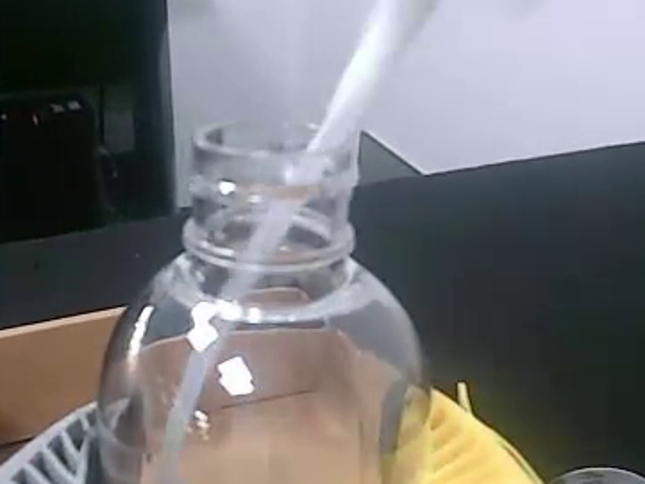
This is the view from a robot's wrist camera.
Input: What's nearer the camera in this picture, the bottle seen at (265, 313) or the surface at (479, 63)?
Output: the bottle seen at (265, 313)
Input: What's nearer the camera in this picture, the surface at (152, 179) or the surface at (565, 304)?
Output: the surface at (565, 304)
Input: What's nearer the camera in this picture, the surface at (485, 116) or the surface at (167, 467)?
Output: the surface at (167, 467)
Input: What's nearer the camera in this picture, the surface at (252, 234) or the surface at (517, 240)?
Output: the surface at (252, 234)
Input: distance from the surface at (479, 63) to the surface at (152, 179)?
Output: 845 mm
